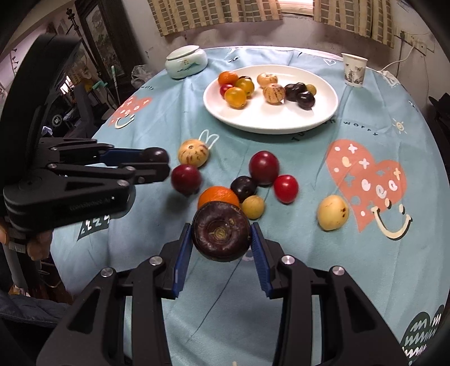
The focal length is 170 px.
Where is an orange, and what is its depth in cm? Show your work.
Location: (214, 193)
Edges: (198, 198), (236, 195)
Apparent span = √((236 - 198)² + (198 - 195)²) = 38 px
Real span ≈ 4.0 cm
Distance from the camera = focal length × real span / apparent span = 170 × 4.0 / 38 = 17.9 cm
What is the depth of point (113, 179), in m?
0.091
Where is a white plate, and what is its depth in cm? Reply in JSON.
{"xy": [260, 117], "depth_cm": 27.4}
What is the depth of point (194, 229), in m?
0.109
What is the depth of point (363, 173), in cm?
18.3
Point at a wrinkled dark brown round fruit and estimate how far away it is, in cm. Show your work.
Location: (221, 226)
Edges: (192, 231), (251, 231)
Apparent span = 251 - 192 = 59 px
Real span ≈ 3.8 cm
Distance from the camera = focal length × real span / apparent span = 170 × 3.8 / 59 = 10.9 cm
